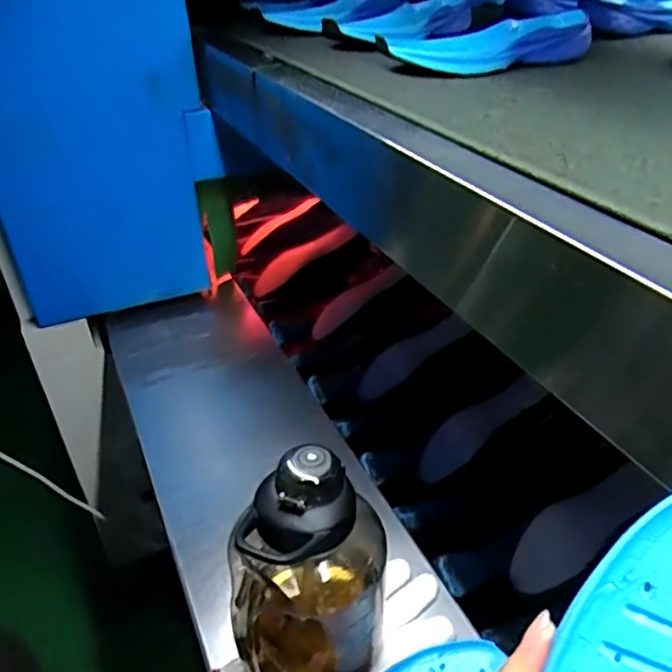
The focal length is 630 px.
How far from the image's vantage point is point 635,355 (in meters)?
0.429

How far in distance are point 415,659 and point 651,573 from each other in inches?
14.04

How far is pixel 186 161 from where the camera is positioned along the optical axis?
95.9 cm

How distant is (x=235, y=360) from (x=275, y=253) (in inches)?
12.40

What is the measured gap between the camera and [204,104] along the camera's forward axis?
86.1 centimetres

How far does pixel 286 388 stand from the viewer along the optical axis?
34.76 inches

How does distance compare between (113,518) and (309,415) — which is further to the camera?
(113,518)

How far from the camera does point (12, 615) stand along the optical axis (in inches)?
48.81

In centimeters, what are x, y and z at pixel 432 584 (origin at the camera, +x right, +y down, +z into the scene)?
(9.4, 24.1, 60.3)

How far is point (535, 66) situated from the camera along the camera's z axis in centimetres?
71.6

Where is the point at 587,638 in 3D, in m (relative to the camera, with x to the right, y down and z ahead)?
(0.092, 0.110, 0.224)

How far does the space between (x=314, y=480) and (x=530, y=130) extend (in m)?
0.327

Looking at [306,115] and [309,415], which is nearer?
[306,115]

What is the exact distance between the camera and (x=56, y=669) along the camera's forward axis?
1222 mm

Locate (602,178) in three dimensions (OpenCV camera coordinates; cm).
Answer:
(17.7, -10.4, 41.8)

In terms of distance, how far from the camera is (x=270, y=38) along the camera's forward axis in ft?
2.839

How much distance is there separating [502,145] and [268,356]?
0.546m

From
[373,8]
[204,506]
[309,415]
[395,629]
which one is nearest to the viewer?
[395,629]

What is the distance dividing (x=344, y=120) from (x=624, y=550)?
42.0 cm

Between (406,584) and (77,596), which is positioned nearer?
(406,584)

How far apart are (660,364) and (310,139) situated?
369 mm

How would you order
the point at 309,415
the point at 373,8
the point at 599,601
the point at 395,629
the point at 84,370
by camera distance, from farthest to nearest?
the point at 84,370
the point at 373,8
the point at 309,415
the point at 395,629
the point at 599,601

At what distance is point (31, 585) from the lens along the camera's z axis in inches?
49.29
